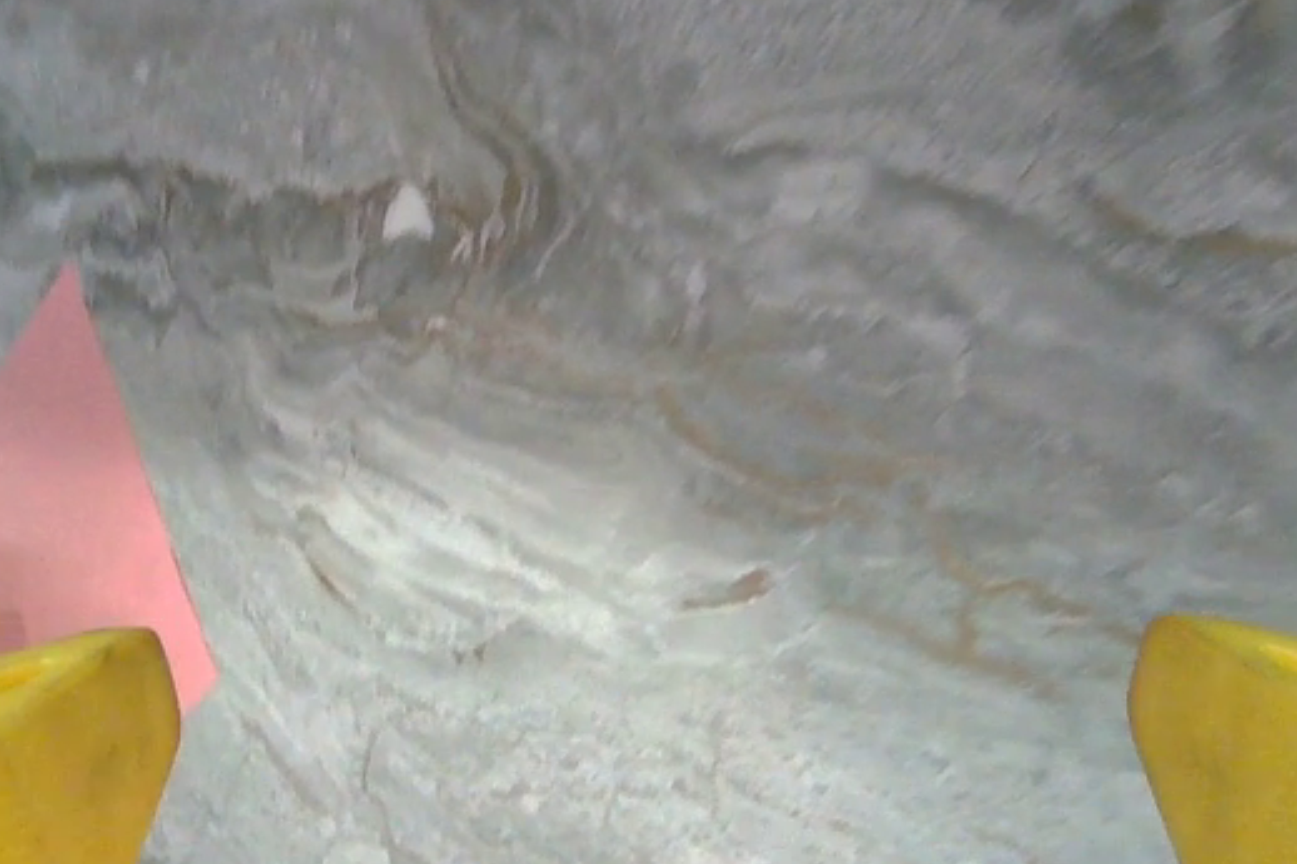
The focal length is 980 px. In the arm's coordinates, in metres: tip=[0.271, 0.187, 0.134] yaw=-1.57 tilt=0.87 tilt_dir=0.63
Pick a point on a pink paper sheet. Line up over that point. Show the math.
Pink paper sheet: pixel (43, 469)
Spot straight below the gripper: (1003, 592)
Gap right in the image: about -0.375 m
Gap up in the image: about 0.040 m
Image right, in the arm's axes = (cos(yaw), sin(yaw)) = (cos(-1.57), sin(-1.57)) = (0.001, -1.000)
Image up, in the arm's axes = (-sin(yaw), cos(yaw)) = (1.000, 0.001)
Move = gap right * image right + gap up * image up = -0.375 * (0.001, -1.000) + 0.040 * (1.000, 0.001) = (0.040, 0.375) m
Goal = tip + move = (0.271, 0.187) + (0.040, 0.375) = (0.311, 0.562) m
Length of the move = sqrt(0.040^2 + 0.375^2) = 0.377 m
Already lined up (within 0.02 m)? 0.377 >= 0.02, so no
